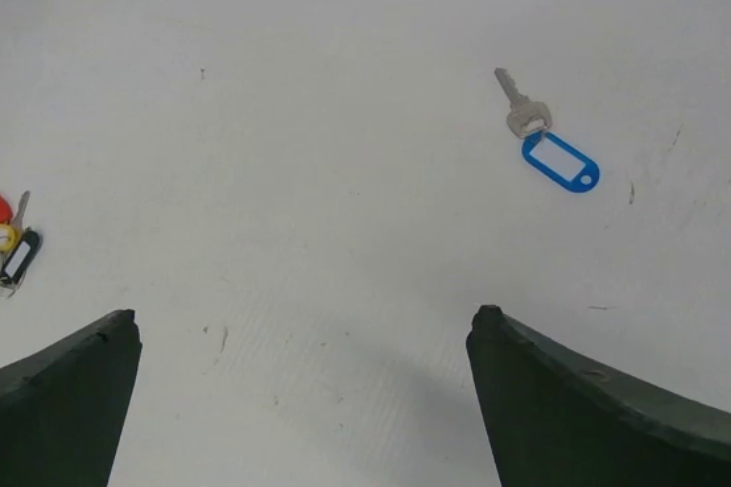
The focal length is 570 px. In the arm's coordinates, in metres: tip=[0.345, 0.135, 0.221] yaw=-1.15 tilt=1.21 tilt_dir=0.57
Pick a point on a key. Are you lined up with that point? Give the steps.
Key: at (531, 116)
Spot straight below the gripper: (429, 381)
Gap right in the image: about 0.073 m
Gap up in the image: about 0.158 m
Image right, in the arm's axes = (cos(yaw), sin(yaw)) = (cos(-1.15), sin(-1.15)) = (0.408, -0.913)
Image up, in the arm's axes = (-sin(yaw), cos(yaw)) = (0.913, 0.408)
Move = gap right * image right + gap up * image up = 0.073 * (0.408, -0.913) + 0.158 * (0.913, 0.408) = (0.174, -0.002) m
New position = tip + move = (0.345, 0.135) + (0.174, -0.002) = (0.519, 0.133) m
Length of the move = sqrt(0.174^2 + (-0.002)^2) = 0.174 m
Lined up (within 0.02 m)? 0.174 >= 0.02, so no
